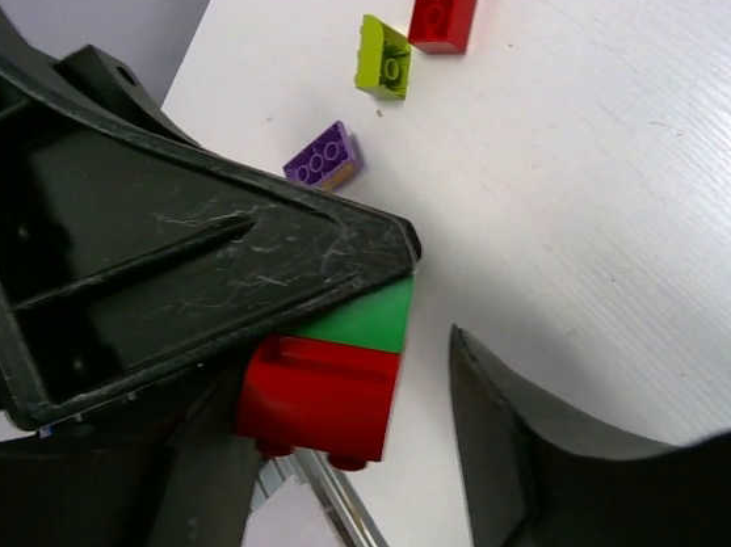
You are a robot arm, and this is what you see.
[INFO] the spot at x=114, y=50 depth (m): 0.533
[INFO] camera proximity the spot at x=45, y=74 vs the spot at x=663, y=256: spot at x=45, y=74
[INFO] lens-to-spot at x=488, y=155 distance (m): 0.314
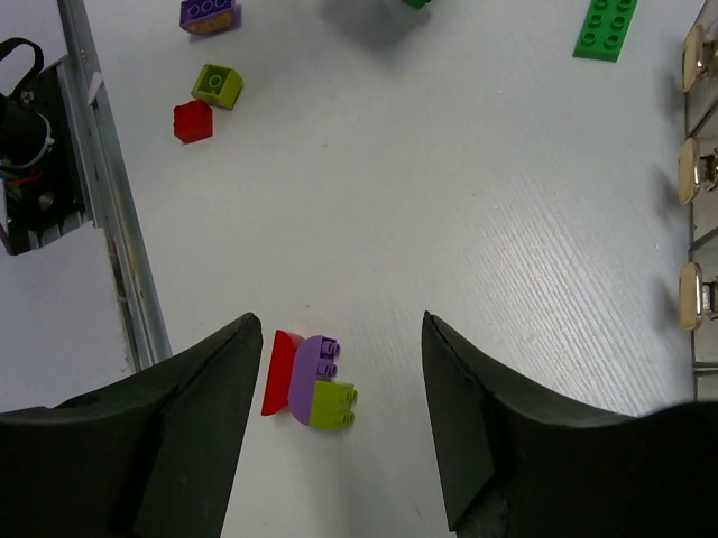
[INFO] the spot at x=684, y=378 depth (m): 0.274
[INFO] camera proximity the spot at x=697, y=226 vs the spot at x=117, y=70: spot at x=697, y=226
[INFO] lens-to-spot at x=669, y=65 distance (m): 0.319
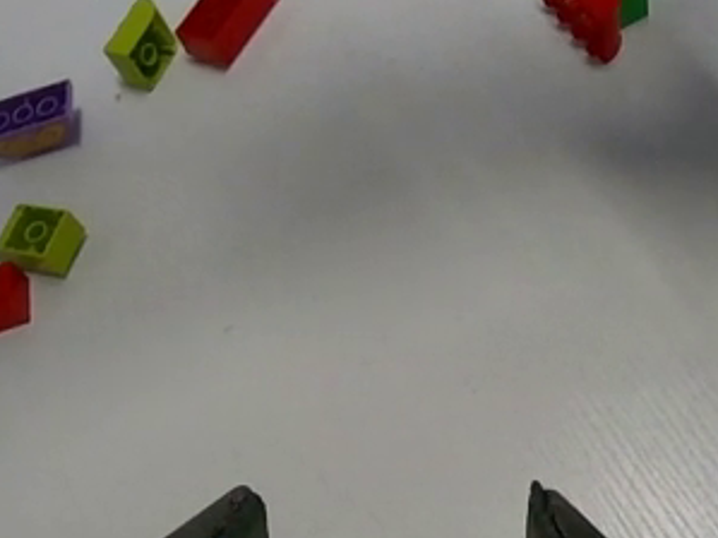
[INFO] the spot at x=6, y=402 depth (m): 0.522
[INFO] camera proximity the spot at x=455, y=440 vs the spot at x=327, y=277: spot at x=455, y=440
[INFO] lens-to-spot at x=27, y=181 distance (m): 0.609
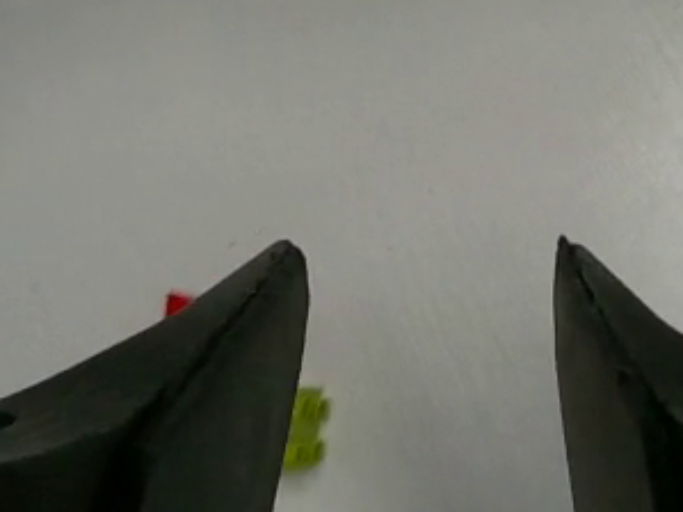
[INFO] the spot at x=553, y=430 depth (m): 0.332
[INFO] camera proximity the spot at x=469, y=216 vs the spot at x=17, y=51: spot at x=469, y=216
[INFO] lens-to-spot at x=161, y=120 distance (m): 0.418
